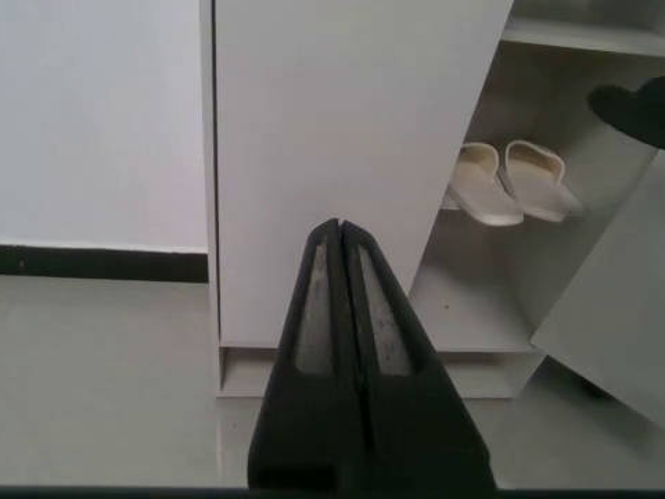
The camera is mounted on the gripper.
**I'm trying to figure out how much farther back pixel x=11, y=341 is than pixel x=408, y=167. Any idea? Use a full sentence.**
How much farther pixel x=11, y=341 is than pixel x=408, y=167 from the camera: 256 millimeters.

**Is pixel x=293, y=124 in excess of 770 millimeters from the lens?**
No.

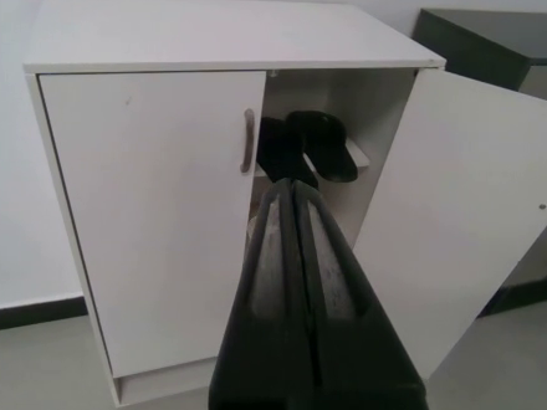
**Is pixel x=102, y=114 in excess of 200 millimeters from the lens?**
Yes.

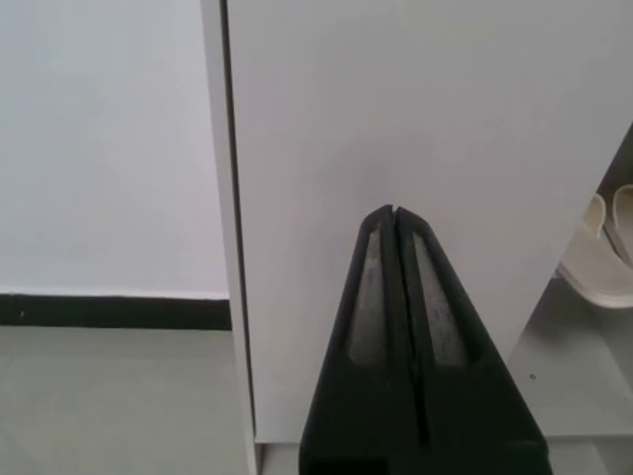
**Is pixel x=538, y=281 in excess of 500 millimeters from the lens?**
No.

